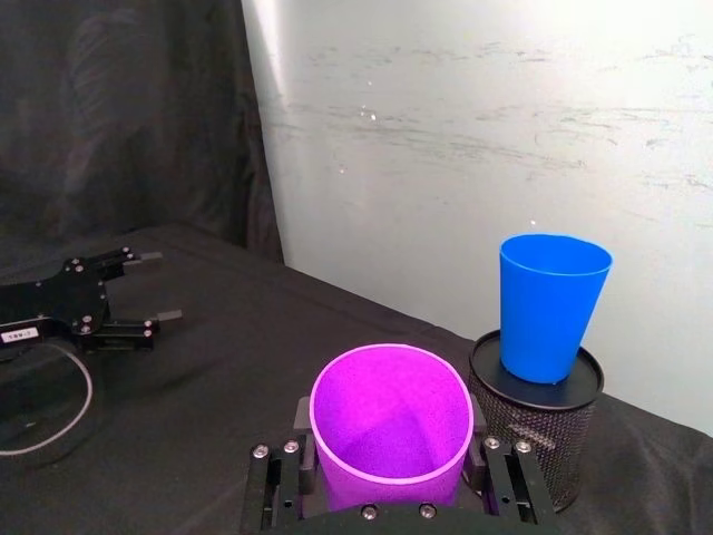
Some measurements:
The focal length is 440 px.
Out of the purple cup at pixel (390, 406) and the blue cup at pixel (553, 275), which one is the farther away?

The blue cup

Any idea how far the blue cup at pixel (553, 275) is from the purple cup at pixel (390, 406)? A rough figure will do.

13 cm

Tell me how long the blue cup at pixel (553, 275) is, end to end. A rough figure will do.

10 cm

